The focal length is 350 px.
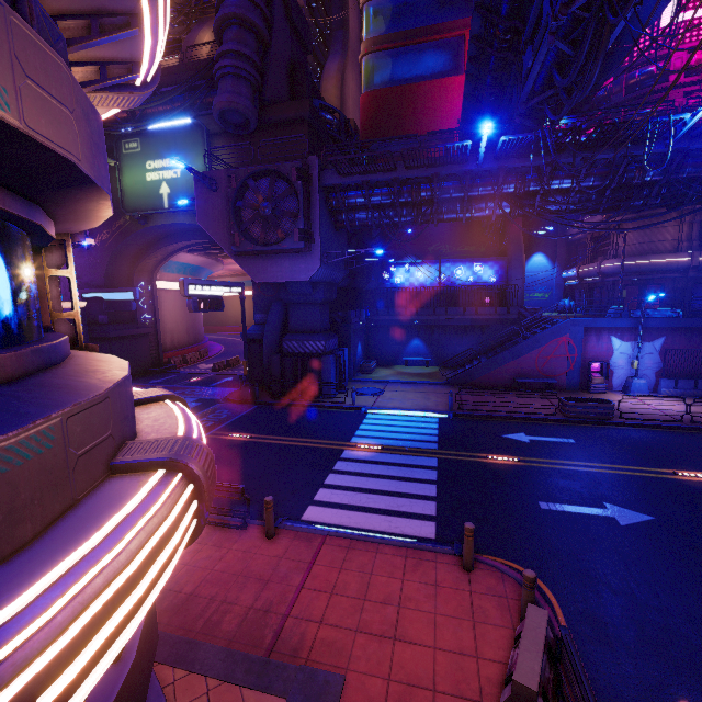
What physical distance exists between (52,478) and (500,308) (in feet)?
102

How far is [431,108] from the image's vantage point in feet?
114

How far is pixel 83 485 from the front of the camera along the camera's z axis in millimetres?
2461

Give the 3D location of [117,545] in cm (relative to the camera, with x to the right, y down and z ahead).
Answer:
(-133, 111, 200)

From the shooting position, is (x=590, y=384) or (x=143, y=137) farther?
(x=143, y=137)

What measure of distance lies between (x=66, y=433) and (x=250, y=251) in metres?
17.6

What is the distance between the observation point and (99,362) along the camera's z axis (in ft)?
12.2

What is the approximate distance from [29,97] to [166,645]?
8.05 meters

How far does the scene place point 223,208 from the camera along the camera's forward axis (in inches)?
766

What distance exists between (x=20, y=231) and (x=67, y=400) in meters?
1.91

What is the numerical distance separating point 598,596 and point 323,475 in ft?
26.9

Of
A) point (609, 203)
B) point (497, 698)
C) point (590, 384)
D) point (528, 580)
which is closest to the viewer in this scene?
point (497, 698)

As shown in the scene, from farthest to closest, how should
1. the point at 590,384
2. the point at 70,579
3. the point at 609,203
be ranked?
the point at 590,384 > the point at 609,203 > the point at 70,579

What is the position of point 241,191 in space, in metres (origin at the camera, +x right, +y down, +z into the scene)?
(-5.73, -8.38, 18.42)

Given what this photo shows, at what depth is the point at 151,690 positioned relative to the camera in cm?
491

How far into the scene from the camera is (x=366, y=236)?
3167 cm

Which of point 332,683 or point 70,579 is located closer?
point 70,579

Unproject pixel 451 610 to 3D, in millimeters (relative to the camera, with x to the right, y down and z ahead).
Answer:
(1967, 5084, 6879)

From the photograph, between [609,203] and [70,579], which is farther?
[609,203]

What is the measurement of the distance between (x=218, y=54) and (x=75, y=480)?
2661cm

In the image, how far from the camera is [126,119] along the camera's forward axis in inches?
1035

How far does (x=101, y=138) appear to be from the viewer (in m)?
3.10

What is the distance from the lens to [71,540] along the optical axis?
79.5 inches
